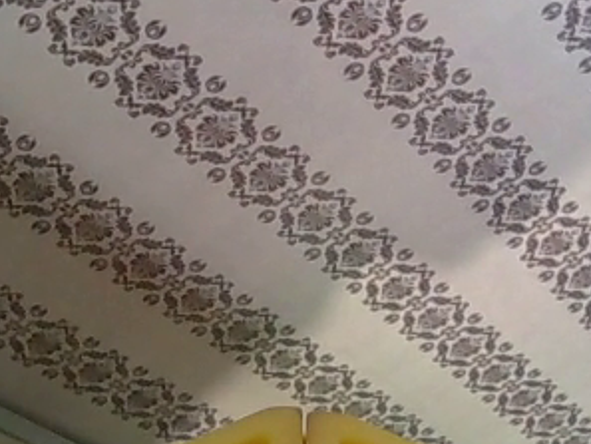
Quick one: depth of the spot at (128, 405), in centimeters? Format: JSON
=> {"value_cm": 77.9}
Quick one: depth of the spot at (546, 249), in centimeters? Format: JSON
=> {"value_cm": 70.1}
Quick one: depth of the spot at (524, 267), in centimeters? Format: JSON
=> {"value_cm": 71.4}
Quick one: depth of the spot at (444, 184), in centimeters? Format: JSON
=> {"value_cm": 63.9}
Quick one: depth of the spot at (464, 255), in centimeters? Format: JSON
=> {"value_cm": 69.6}
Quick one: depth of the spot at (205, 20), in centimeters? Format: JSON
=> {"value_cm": 52.0}
